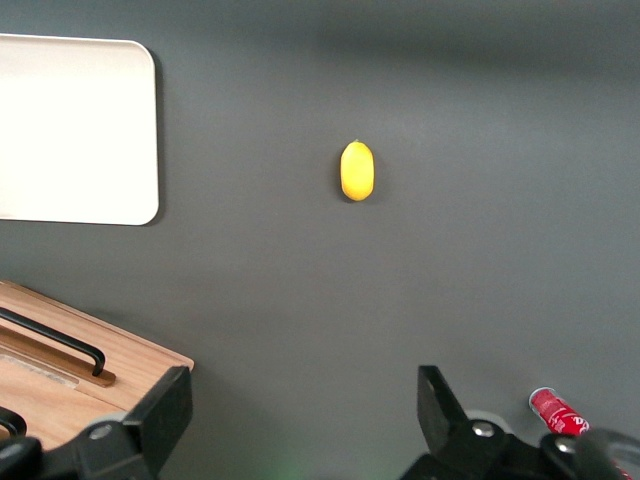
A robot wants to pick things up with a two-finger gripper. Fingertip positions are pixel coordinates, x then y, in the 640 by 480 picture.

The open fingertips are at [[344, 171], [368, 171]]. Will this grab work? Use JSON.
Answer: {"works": false, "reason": "too_narrow"}

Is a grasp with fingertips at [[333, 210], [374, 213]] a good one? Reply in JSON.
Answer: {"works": false, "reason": "misses"}

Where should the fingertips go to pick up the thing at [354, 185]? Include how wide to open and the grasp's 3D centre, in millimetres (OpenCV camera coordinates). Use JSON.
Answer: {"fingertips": [[334, 171], [378, 171]], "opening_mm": 65, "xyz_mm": [47, -102, 571]}

